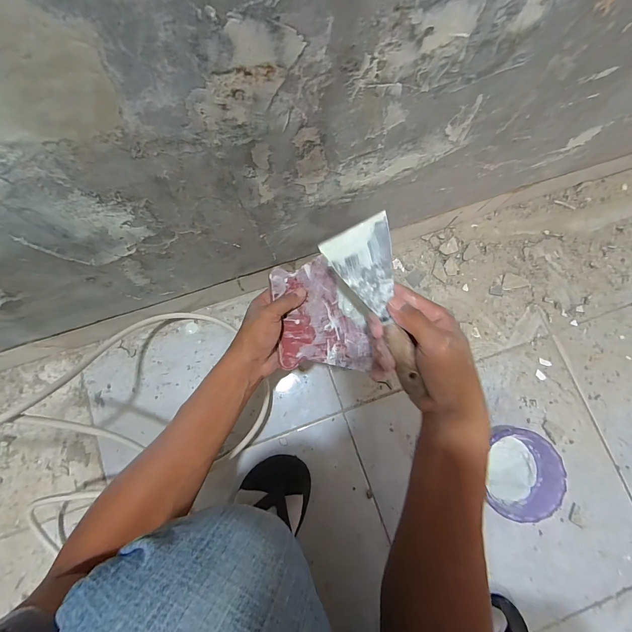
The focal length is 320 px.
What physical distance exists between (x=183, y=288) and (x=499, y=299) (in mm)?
548

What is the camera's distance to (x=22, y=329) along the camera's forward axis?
416mm

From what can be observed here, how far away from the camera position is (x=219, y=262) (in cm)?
42.5

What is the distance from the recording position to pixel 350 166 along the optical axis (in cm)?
32.4

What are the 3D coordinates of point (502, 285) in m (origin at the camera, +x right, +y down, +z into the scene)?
(0.348, -0.058, 0.597)

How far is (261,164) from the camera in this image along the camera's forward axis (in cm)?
27.7

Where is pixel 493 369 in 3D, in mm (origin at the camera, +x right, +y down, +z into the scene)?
(316, 94, 568)

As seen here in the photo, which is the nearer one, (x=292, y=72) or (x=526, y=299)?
(x=292, y=72)

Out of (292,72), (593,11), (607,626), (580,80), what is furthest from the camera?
(607,626)

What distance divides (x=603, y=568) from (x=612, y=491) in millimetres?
117

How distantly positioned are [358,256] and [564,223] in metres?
0.557

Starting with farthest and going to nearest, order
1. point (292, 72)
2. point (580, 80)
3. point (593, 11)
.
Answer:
point (580, 80), point (593, 11), point (292, 72)

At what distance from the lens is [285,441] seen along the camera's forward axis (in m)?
0.532

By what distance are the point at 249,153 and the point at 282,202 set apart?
0.086 m

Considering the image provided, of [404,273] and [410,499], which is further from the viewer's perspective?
[404,273]

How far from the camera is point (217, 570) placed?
0.140 metres

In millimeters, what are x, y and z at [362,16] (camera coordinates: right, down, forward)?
(27, -175, 186)

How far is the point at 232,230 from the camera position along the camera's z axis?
0.362m

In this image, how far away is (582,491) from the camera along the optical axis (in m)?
0.523

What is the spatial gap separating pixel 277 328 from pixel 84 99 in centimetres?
26.0

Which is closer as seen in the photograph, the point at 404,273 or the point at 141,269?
the point at 141,269

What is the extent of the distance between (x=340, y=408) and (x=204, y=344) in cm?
26.3

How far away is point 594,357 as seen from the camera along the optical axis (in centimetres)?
56.9
